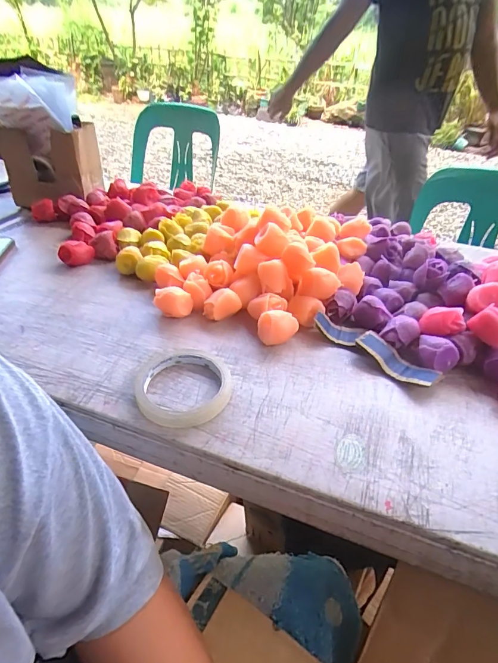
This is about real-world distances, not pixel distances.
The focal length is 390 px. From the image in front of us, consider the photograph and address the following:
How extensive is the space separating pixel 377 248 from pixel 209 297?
0.267 metres

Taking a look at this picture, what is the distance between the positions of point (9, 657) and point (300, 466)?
0.731ft

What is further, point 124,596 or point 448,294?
point 448,294

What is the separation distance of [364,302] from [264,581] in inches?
12.80

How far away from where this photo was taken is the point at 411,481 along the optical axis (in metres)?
0.321

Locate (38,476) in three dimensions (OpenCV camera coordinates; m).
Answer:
(-0.118, 0.082, 0.221)

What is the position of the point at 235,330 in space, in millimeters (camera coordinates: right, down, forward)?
(-16, -2, 472)

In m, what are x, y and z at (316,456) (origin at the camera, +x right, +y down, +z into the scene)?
(0.057, 0.107, 0.337)

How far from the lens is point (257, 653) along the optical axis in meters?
0.361

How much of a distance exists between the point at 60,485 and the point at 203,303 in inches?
10.65

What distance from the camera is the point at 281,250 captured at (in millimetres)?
490

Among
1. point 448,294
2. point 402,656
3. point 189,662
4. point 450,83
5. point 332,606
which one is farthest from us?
point 450,83

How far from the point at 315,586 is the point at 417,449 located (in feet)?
0.655

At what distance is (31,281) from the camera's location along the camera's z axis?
0.538m

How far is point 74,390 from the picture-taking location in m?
0.387

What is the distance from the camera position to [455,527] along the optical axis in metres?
0.293

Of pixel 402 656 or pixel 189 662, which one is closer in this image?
pixel 189 662

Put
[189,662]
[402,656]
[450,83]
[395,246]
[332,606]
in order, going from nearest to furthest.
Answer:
1. [189,662]
2. [402,656]
3. [332,606]
4. [395,246]
5. [450,83]

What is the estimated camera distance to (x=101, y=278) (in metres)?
0.550

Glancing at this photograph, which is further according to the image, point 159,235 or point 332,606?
point 159,235

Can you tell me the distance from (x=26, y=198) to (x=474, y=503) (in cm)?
82.5

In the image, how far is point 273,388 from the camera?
1.300ft

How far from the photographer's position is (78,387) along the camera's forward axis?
390mm
